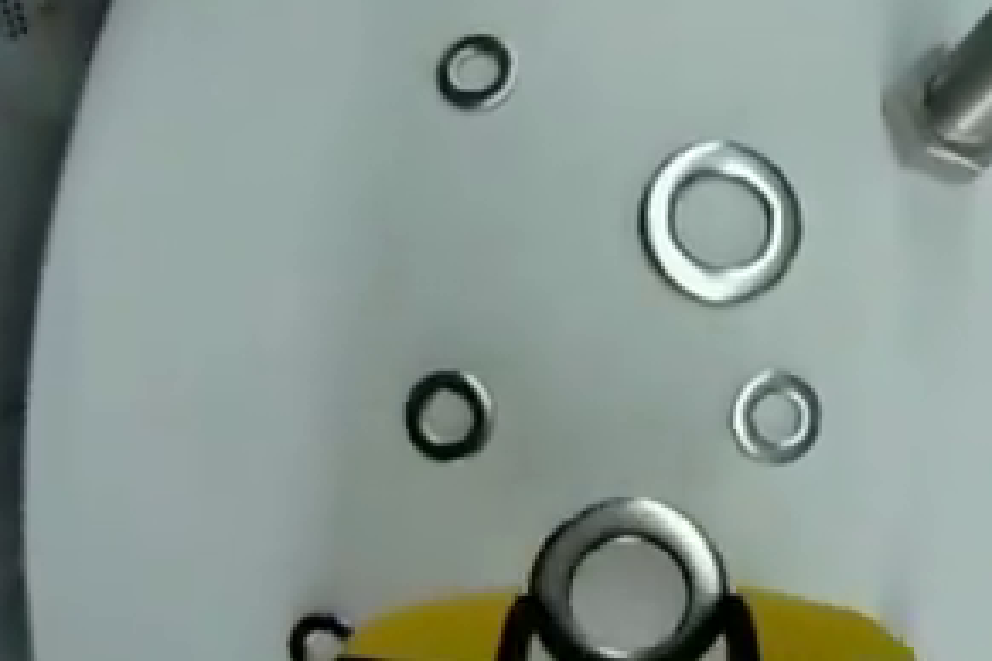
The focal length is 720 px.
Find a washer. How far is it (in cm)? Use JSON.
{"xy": [714, 161], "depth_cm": 16.1}
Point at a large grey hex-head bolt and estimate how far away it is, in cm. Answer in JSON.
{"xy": [956, 103], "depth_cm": 14.1}
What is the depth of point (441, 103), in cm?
16.4
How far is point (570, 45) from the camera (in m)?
0.167
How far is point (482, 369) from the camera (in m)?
0.152
